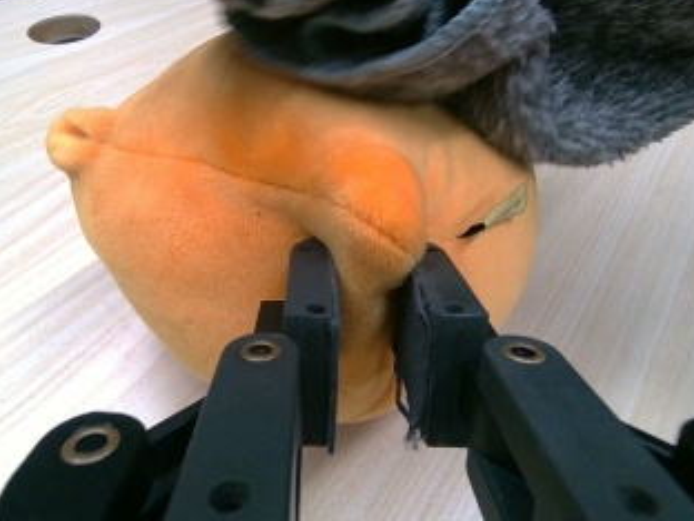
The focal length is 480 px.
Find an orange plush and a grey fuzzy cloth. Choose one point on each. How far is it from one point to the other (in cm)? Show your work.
Orange plush: at (241, 161), depth ≈ 11.2 cm
Grey fuzzy cloth: at (577, 70), depth ≈ 13.5 cm
Gap across the image ≈ 9.5 cm
Depth gap = 13.5 − 11.2 = 2.3 cm
Total distance = √(gap across the image² + depth gap²) = √(9.5² + 2.3²) = 9.8 cm
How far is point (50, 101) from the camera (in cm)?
28.5
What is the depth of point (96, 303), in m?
0.190
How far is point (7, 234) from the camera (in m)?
0.213
